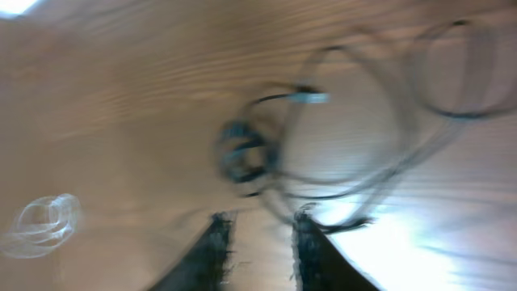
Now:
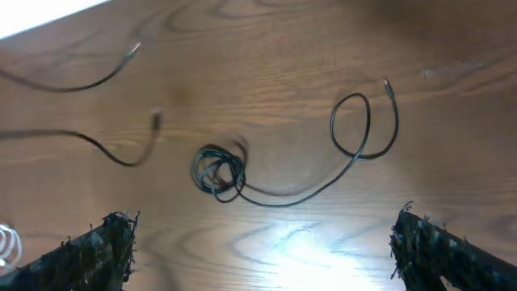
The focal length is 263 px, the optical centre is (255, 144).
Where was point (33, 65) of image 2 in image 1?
[53, 35]
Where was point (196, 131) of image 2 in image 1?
[223, 92]
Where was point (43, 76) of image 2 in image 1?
[63, 47]
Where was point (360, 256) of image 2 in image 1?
[458, 255]
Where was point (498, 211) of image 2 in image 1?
out of view
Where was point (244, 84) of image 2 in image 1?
[279, 21]
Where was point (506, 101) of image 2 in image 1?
out of view
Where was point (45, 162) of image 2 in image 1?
[79, 139]
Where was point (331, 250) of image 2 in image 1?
[411, 244]
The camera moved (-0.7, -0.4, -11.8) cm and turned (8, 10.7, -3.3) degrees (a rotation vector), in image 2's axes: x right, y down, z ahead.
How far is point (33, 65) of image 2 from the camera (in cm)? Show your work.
Same point in image 1: (53, 35)
Lens distortion: small
Corrected for the turn = (53, 35) rotated by (-8, -10.7, 3.3) degrees = (-17, 47)
Shift in x = -17 - 33 = -50 px
Pixels from centre = -17 - 255 = -272 px
Depth = (focal length * move right - pixels from centre * move ahead) / shift = (263 * (-0.7) - (-272) * (-11.8)) / (-50) = (-184.1 - 3209.6) / (-50) = -3393.7 / (-50) = 67.9 cm
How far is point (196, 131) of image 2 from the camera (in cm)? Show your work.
Same point in image 1: (223, 92)
Lens distortion: small
Corrected for the turn = (223, 92) rotated by (-8, -10.7, 3.3) degrees = (175, 125)
Shift in x = 175 - 196 = -21 px
Pixels from centre = 175 - 255 = -80 px
Depth = (focal length * move right - pixels from centre * move ahead) / shift = (263 * (-0.7) - (-80) * (-11.8)) / (-21) = (-184.1 - 944) / (-21) = -1128.1 / (-21) = 53.7 cm
